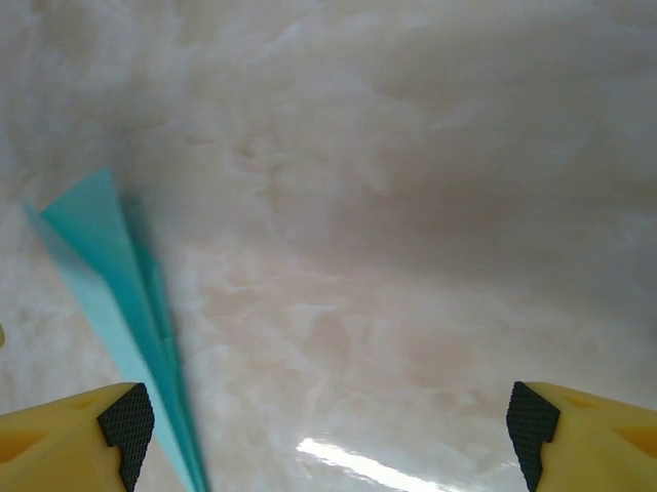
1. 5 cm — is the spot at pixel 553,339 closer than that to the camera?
no
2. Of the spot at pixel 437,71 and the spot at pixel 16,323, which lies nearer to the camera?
the spot at pixel 437,71
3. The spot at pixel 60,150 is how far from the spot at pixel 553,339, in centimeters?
about 31.3 cm
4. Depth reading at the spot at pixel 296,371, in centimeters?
about 17.3 cm
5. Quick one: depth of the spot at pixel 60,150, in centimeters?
about 27.6 cm
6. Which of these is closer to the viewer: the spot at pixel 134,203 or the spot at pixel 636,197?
the spot at pixel 636,197
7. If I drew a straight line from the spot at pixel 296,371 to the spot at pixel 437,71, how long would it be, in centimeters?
about 13.2 cm
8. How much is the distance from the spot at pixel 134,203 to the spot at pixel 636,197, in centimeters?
about 23.3 cm
